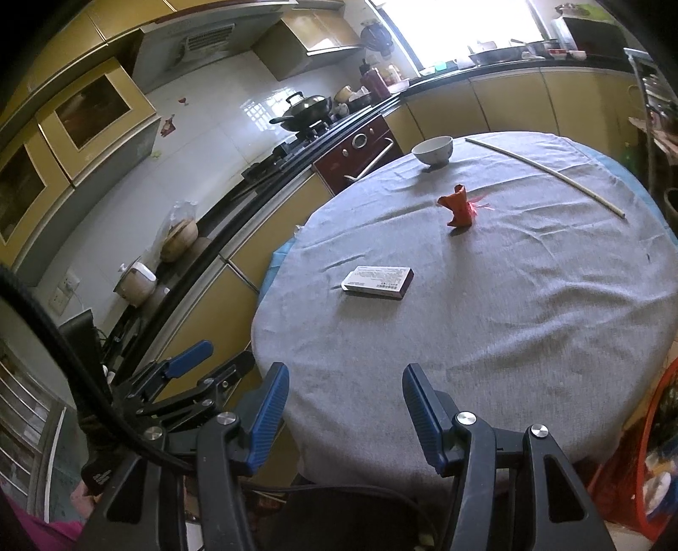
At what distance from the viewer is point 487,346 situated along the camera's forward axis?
24.1 cm

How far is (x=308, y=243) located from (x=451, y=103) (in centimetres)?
126.0

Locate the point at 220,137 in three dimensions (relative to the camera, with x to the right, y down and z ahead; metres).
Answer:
(-0.616, -0.815, 1.028)

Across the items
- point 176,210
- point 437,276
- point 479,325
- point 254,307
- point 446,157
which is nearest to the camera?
point 479,325

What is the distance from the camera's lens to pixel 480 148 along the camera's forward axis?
0.535m

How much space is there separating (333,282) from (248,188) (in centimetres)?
74.3

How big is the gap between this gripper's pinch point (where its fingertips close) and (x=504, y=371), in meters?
0.181

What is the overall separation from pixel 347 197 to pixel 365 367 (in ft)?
1.896

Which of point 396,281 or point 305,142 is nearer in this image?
point 396,281

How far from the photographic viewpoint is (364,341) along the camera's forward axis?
0.341m

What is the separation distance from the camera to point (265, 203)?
66.7 centimetres

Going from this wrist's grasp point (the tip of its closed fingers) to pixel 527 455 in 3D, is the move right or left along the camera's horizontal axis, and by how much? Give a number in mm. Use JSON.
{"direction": "right", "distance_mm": 58}

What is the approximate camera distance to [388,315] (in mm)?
350

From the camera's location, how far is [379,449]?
23.1 cm

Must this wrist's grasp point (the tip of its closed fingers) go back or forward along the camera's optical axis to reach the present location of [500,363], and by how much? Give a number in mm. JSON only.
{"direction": "forward", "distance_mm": 91}

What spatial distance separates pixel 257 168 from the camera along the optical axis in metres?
0.920

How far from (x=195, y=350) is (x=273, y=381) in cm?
16.9

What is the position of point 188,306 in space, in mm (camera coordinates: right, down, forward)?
(-369, 19, 546)

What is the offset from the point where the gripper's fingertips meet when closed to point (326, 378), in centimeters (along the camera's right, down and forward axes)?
(-2.3, 6.8, 20.3)

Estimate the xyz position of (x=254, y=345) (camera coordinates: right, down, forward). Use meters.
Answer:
(-0.171, 0.089, 0.479)

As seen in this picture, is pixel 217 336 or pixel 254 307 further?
pixel 254 307

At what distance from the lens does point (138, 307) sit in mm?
742

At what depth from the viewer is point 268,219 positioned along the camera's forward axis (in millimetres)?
681

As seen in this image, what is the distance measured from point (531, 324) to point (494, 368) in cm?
6.4

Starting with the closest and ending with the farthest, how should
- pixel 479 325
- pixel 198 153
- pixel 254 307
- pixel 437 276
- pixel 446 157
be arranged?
pixel 479 325
pixel 437 276
pixel 446 157
pixel 254 307
pixel 198 153

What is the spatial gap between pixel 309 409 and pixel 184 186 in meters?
1.134
